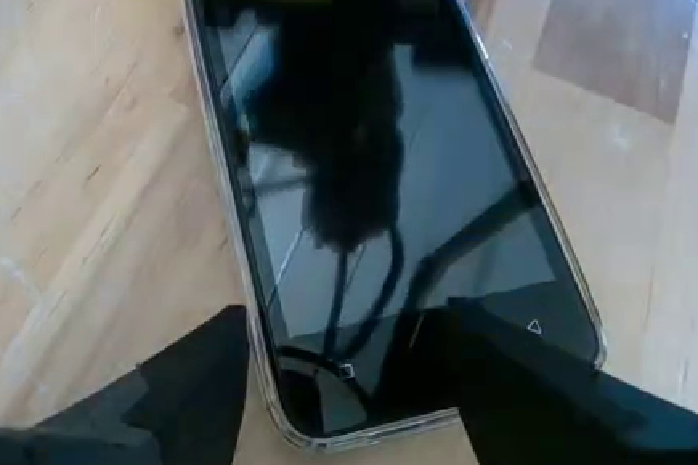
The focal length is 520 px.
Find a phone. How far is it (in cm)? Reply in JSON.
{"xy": [397, 223], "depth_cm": 11.6}
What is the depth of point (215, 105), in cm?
12.2
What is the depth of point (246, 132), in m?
0.12
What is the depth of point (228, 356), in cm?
8.2
